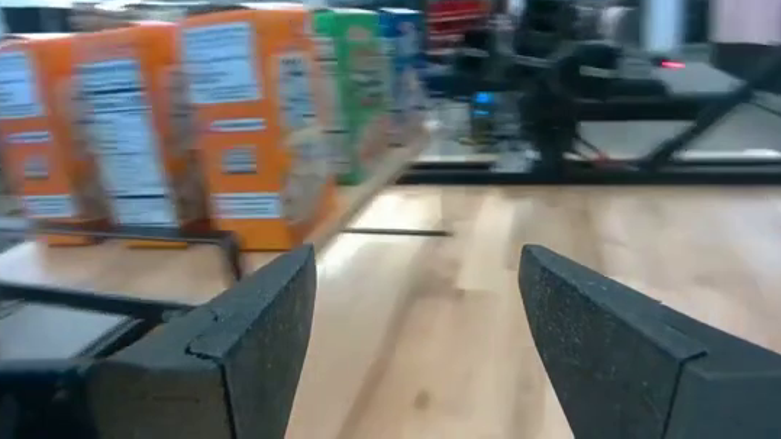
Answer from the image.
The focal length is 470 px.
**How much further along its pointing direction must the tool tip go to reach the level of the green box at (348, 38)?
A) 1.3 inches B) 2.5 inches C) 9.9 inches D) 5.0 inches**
C

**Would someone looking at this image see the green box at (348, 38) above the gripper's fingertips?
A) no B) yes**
B

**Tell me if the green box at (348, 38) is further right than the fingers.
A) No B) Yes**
A

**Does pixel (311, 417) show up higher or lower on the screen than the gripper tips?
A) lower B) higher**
A

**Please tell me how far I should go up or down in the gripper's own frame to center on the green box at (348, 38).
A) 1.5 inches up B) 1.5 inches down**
A

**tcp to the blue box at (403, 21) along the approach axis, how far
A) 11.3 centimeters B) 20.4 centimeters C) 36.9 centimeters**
C

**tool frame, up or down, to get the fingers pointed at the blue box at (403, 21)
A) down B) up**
B

